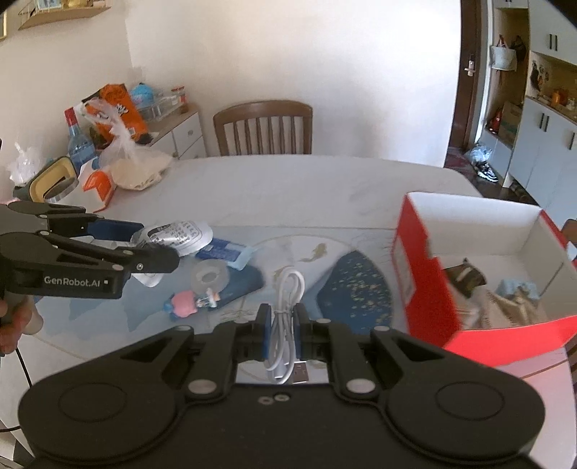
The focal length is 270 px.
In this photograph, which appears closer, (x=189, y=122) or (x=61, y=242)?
(x=61, y=242)

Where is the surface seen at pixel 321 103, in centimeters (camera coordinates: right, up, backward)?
(17.6, 65.1, -109.2)

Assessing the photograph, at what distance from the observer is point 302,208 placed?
48.2cm

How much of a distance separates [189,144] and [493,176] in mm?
2609

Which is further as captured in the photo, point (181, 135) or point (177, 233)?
point (181, 135)

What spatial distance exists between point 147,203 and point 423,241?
542 millimetres

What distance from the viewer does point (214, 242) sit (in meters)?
0.407

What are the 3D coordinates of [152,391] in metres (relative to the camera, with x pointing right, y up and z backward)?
(-0.030, -0.033, -0.049)

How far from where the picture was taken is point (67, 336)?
0.292 meters

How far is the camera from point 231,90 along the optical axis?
1084mm

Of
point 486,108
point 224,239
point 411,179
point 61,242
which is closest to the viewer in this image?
point 61,242

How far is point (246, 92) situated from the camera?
1.091 meters

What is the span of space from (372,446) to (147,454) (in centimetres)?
4.2

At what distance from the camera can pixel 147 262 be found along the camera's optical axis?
171 millimetres

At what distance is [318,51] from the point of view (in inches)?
36.45

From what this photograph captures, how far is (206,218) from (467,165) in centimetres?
279.8

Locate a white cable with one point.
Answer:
(286, 310)

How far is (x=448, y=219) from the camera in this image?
326mm
